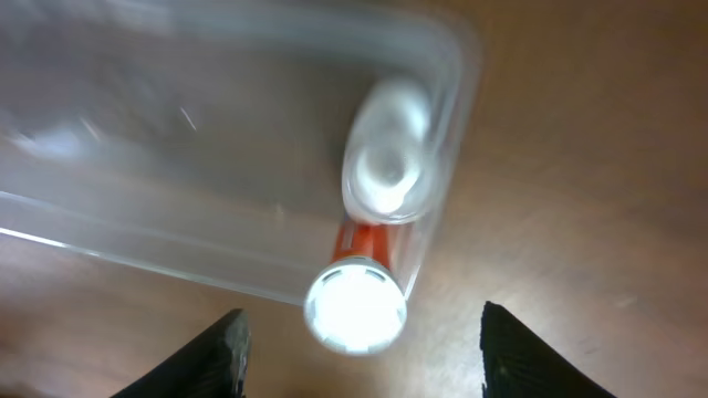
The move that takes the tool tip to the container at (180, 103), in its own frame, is 126 millimetres left, 25 millimetres up and 195 millimetres forward.
